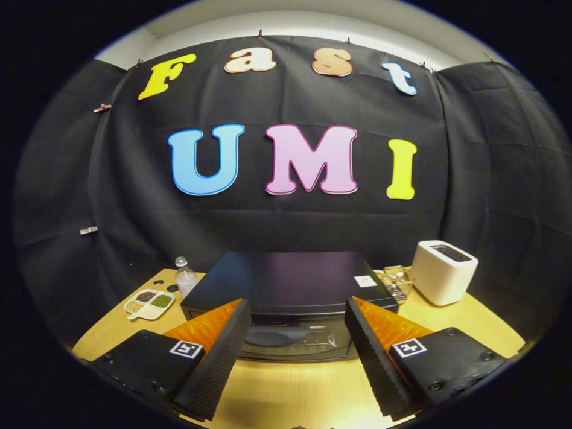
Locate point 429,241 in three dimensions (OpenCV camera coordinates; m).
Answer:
(0.462, 0.096, 0.509)

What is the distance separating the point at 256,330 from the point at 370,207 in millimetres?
701

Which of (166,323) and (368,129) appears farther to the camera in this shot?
(368,129)

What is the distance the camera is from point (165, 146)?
25.69 inches

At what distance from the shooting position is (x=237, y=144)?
690mm

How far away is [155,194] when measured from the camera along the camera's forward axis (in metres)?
0.672

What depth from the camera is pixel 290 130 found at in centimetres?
69.7

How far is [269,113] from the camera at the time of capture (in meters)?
0.680

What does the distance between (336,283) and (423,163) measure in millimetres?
840

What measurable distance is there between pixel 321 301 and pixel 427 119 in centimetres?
111.1

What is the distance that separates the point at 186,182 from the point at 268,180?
12.70 inches

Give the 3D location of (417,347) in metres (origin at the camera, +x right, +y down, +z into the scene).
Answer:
(0.056, 0.066, 0.051)

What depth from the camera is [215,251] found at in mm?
745

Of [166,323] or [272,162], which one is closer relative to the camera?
[166,323]

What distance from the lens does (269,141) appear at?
2.300 ft

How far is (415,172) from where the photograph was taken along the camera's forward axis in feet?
2.481

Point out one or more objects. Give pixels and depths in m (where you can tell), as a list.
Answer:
- closed toaster oven (291,298): 0.264 m
- table (291,394)

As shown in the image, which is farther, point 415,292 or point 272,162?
point 272,162
